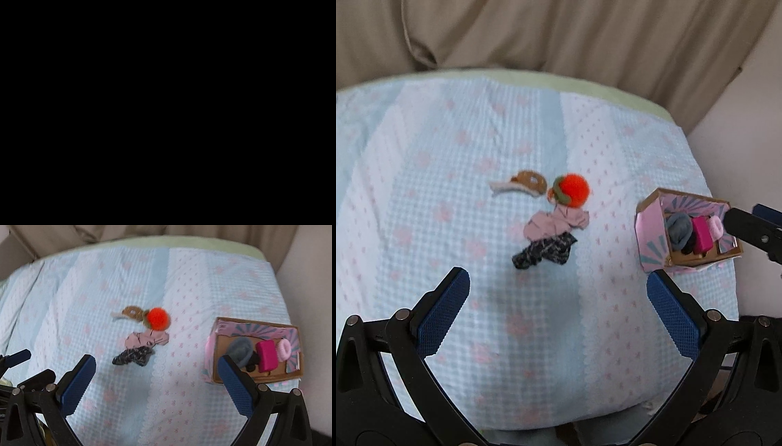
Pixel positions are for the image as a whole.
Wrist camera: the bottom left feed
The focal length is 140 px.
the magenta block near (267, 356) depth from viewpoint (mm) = 323
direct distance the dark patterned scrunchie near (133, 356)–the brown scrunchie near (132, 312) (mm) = 151
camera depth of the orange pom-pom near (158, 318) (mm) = 450
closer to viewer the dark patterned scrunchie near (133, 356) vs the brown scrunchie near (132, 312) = dark patterned scrunchie
